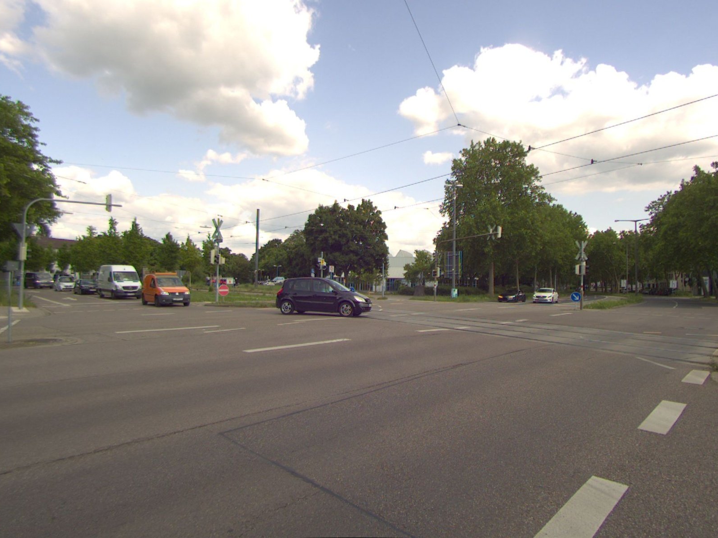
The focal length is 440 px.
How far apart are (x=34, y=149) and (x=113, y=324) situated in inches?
1009

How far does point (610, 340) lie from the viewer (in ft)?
37.3

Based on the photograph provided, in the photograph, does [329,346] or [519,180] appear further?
[519,180]

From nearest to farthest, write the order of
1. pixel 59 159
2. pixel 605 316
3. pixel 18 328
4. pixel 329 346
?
1. pixel 329 346
2. pixel 18 328
3. pixel 605 316
4. pixel 59 159

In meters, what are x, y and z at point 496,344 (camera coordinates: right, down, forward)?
(3.07, 1.62, 9.82)

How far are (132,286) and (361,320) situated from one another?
25101 mm

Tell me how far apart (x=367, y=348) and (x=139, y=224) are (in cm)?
3897

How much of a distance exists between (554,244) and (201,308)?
206 ft

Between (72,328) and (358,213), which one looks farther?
(358,213)

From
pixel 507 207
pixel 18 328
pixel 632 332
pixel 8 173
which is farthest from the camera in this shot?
pixel 507 207

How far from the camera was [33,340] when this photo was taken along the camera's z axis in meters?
9.27

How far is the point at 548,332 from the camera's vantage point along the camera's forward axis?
12.8 m

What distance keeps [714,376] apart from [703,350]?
370cm

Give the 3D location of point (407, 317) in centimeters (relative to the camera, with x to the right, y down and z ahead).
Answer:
(191, 183, 1748)

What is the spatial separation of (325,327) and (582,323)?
979 centimetres

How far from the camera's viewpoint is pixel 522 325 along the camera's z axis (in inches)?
582

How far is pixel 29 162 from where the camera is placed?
33.6 m

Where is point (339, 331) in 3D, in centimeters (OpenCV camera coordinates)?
(-52, 160, 1183)

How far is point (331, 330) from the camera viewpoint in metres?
11.8

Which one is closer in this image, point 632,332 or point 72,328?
point 72,328

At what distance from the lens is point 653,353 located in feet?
30.2

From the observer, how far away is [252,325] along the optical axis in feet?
42.7

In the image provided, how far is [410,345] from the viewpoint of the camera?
952 centimetres
